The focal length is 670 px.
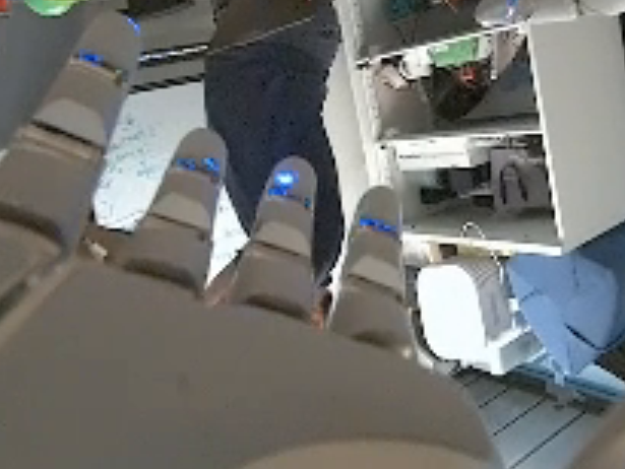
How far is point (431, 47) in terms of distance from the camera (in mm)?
2449

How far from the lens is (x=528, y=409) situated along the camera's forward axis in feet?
9.150

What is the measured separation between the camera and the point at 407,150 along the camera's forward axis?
262.4 cm

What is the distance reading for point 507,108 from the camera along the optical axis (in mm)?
2280

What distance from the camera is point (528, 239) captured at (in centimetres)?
206.7

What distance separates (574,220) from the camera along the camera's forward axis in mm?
1966

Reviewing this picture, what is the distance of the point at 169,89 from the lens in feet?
7.138

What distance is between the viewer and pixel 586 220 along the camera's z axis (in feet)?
6.529

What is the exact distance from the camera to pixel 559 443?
2.551 m
